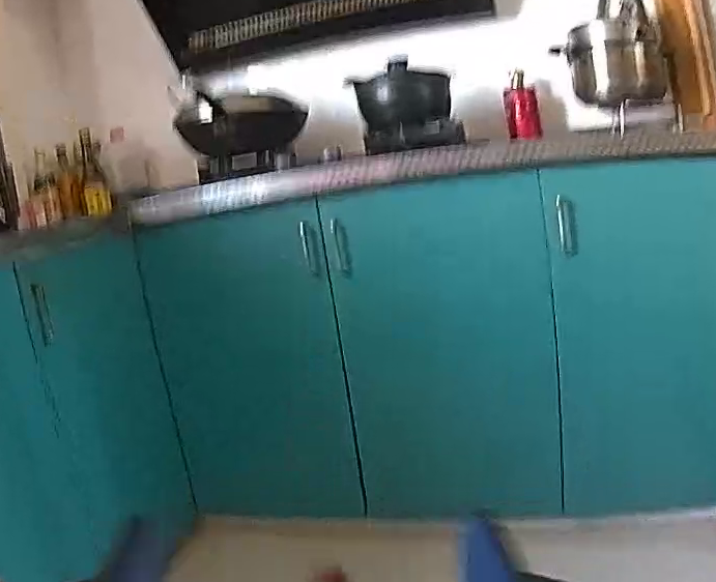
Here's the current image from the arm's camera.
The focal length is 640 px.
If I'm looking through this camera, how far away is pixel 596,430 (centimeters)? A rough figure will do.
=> 117
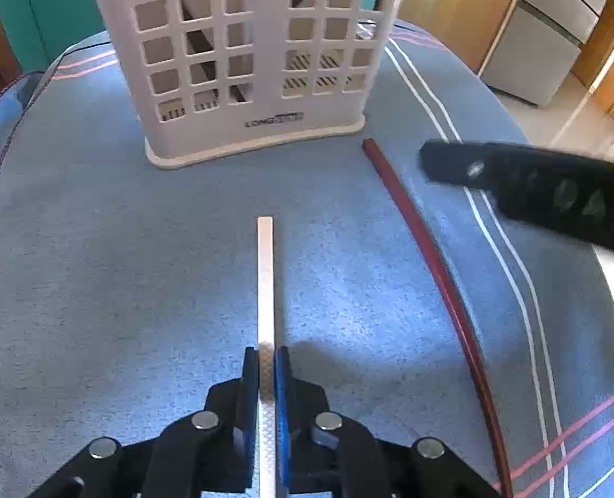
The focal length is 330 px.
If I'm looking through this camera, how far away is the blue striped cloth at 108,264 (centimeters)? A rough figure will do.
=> 13
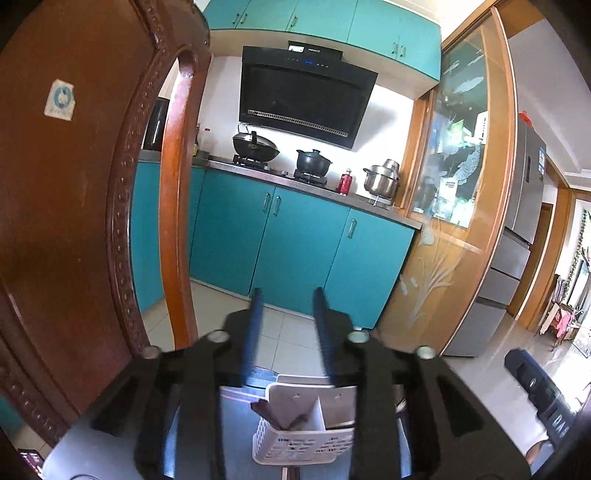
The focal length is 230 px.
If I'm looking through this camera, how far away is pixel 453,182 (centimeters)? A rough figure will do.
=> 91
